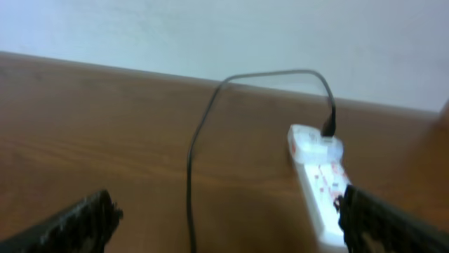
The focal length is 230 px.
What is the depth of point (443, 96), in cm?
58.1
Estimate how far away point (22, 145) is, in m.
0.33
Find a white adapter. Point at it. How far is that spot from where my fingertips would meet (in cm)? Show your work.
Where the fingertips would meet: pixel (221, 209), depth ~ 9.5 cm
White adapter: pixel (316, 150), depth ~ 31.1 cm
Ahead = object depth - fingertip depth = 31.1 - 9.5 = 21.6 cm
Right of the fingertips ~ 12.8 cm
Down from the fingertips ~ 0.0 cm
Distance = sqrt(ahead**2 + right**2 + down**2) = sqrt(21.6**2 + 12.8**2 + 0.0**2) = 25.1 cm
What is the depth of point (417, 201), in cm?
31.7
